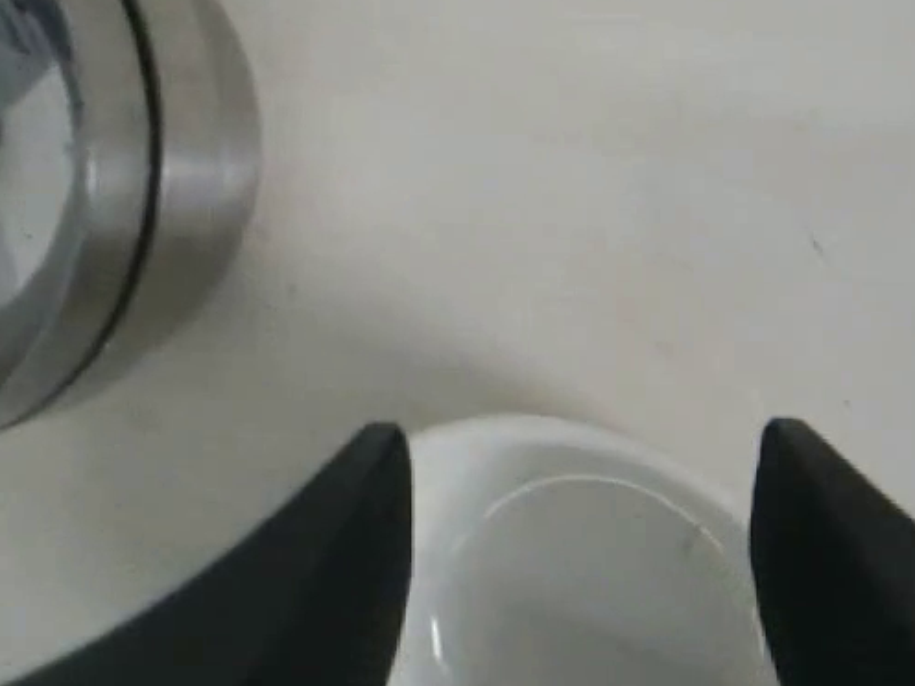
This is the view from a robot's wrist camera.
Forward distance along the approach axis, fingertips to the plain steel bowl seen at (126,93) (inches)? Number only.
3.1

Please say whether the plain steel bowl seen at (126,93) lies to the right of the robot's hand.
No.

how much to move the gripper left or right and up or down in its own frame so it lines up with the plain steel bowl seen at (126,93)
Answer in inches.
left: 3.5, up: 1.5

